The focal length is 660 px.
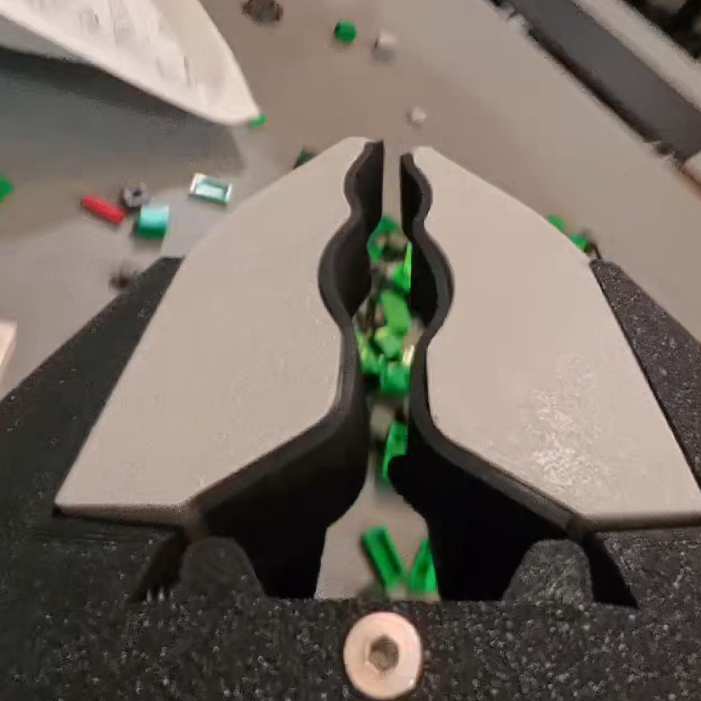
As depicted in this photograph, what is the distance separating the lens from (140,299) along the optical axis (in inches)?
3.53

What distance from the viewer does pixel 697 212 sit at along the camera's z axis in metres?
0.387

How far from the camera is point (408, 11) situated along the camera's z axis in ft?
1.281

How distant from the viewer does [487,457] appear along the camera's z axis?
0.234 feet

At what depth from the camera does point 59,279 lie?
224 millimetres

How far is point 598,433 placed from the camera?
0.073 m

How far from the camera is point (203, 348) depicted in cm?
8.3

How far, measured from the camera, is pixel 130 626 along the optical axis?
5.8 centimetres

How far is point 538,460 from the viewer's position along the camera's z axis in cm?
7.1
